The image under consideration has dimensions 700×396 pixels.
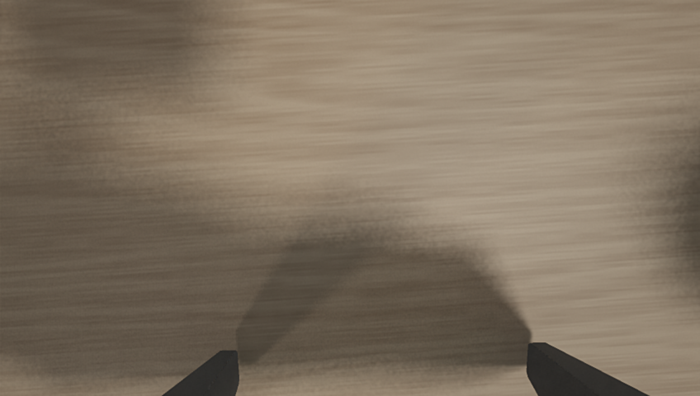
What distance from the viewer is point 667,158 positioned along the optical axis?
0.360ft

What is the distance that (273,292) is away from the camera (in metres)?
0.113

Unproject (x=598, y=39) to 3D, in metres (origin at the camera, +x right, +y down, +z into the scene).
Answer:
(0.063, -0.040, 0.104)

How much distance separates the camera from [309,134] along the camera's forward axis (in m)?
0.106

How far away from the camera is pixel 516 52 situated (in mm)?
104

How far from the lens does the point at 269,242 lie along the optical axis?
111mm

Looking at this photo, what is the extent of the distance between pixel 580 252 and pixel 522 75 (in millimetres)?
51

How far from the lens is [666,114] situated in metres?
0.108

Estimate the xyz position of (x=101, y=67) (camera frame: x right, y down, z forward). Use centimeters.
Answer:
(-6.1, -3.2, 10.1)

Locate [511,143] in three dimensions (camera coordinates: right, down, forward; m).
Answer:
(0.042, -0.014, 0.108)

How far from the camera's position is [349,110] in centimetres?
10.5

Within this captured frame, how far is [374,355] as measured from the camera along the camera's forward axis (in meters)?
0.118

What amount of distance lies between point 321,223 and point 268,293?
0.081 ft

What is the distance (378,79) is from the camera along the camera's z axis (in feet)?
0.341
